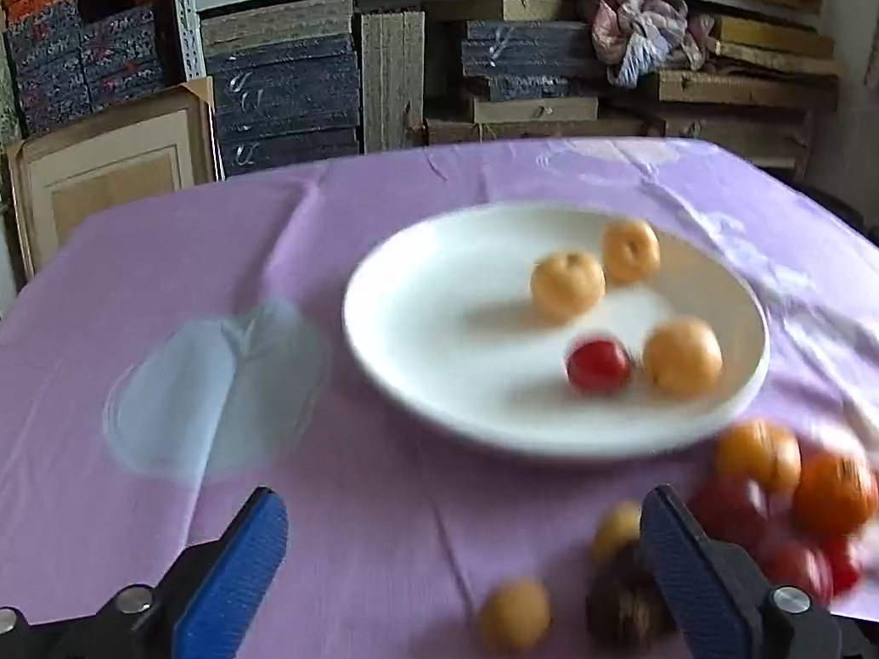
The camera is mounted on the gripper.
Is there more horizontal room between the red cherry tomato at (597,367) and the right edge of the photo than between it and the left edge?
no
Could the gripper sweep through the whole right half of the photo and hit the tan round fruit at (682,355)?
yes
